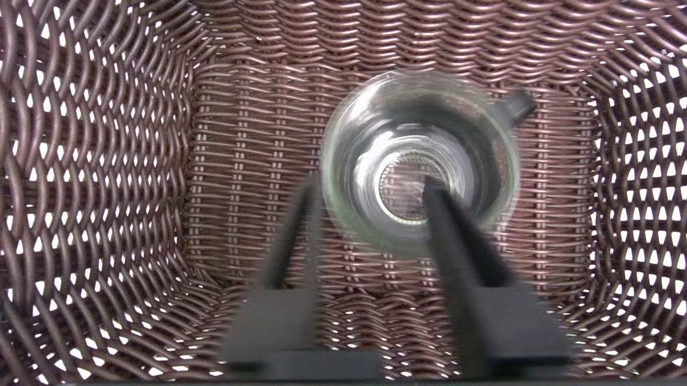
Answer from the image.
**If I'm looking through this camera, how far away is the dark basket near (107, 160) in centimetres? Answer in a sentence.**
I'd estimate 14.0cm.

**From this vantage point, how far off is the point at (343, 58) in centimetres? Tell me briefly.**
18.8cm, roughly.

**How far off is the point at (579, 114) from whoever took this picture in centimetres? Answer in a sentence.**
It's 20.2cm away.

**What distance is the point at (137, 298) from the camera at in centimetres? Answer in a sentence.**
The camera is 15.0cm from the point at (137, 298).

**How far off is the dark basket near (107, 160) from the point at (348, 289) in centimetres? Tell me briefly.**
About 12.9cm apart.

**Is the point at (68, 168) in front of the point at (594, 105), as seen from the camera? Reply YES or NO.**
YES

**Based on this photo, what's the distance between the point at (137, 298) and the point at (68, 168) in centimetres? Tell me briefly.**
approx 6.2cm

